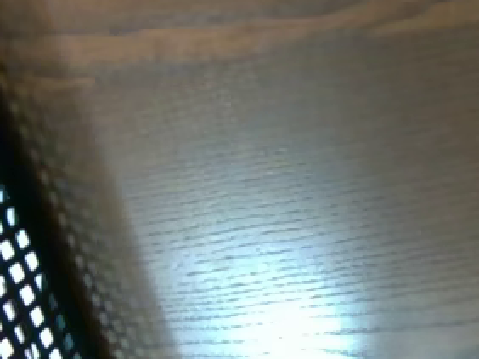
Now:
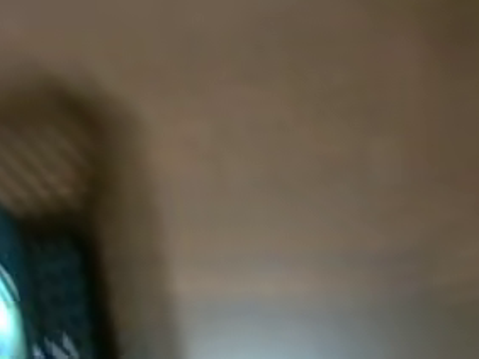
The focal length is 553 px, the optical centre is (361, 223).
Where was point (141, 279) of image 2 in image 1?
[25, 53]
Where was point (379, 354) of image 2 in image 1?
[314, 119]
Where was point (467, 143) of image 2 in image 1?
out of view
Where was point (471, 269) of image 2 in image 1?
[412, 8]
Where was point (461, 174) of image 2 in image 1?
out of view
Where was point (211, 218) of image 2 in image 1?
out of view
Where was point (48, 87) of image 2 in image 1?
out of view
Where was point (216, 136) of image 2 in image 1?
out of view
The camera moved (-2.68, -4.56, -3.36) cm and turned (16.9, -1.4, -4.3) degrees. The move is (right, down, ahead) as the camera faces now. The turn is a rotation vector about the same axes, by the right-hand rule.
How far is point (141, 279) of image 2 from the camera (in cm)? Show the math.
Same point in image 1: (25, 53)
Lens distortion: small
Without the rotation = (25, 53) rotated by (-16.9, 1.4, 4.3) degrees = (66, 200)
Shift in y = 200 - 279 = -79 px
Pixels from centre = 200 - 223 = -23 px
Depth = (focal length · move down - pixels from centre · move ahead) / shift = (553 · (-4.56) - (-23) · (-3.36)) / (-79) = (-2521.68 - 77.28) / (-79) = -2598.96 / (-79) = 32.9 cm
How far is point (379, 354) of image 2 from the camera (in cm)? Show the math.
Same point in image 1: (314, 119)
Lens distortion: small
Without the rotation = (314, 119) rotated by (-16.9, 1.4, 4.3) degrees = (330, 281)
Shift in y = 281 - 354 = -73 px
Pixels from centre = 281 - 223 = 58 px
Depth = (focal length · move down - pixels from centre · move ahead) / shift = (553 · (-4.56) - 58 · (-3.36)) / (-73) = (-2521.68 - (-194.88)) / (-73) = -2326.8 / (-73) = 31.9 cm
